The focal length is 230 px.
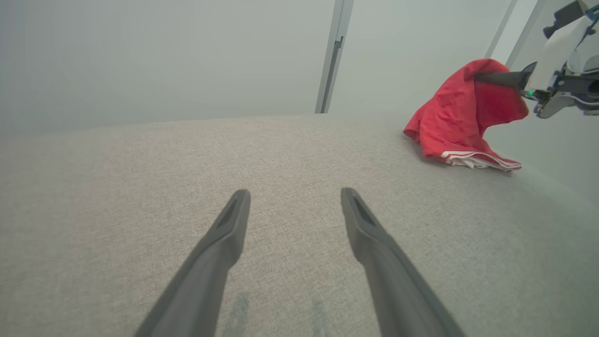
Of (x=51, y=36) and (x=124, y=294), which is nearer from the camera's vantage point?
(x=124, y=294)

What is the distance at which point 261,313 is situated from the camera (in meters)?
0.136

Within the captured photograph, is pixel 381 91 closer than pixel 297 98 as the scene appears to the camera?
No

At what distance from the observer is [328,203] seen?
0.725 ft

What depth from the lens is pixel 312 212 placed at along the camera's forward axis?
0.682ft

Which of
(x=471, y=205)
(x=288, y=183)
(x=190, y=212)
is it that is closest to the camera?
(x=190, y=212)

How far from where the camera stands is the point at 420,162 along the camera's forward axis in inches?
13.17

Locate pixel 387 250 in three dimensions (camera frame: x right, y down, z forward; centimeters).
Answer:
(2.7, 2.7, 7.1)

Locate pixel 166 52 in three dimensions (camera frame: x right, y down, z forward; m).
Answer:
(-0.311, -0.259, 0.536)

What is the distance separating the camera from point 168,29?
51.5 cm

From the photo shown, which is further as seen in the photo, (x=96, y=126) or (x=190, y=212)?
(x=96, y=126)

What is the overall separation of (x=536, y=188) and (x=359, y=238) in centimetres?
44.7

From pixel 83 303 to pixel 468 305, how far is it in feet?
0.824

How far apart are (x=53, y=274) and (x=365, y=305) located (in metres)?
0.195

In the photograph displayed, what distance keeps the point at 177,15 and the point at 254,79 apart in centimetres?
23.9

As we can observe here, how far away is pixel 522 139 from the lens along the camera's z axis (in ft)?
3.303

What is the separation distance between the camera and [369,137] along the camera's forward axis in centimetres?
38.4

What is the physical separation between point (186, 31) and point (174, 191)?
0.493 metres

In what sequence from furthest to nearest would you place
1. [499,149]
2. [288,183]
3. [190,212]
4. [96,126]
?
[499,149], [96,126], [288,183], [190,212]

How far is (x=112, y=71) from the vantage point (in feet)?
1.653

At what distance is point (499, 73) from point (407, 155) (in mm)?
174

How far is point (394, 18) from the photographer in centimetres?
79.9

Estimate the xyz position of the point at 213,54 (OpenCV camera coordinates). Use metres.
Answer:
(-0.218, -0.278, 0.590)
